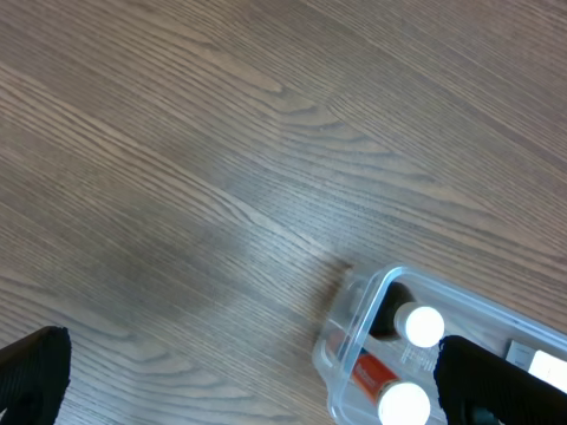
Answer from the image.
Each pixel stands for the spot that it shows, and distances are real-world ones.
Give me the direct distance from point (142, 241) to point (85, 391).
approximately 150mm
Taking depth into account, what's the distance between point (37, 119) and point (2, 346)?
approximately 213mm
Where along the depth axis is point (85, 391), counting from the camera?
approximately 343mm
Estimate the true distance between point (230, 207) and point (357, 260).
approximately 140mm
What's the camera depth reading for point (37, 119)?
approximately 341mm
Work out how far point (2, 346) is from the camera's viewpoint.
approximately 330mm
Is point (142, 241) less than 900mm from the camera? Answer yes or no.
yes
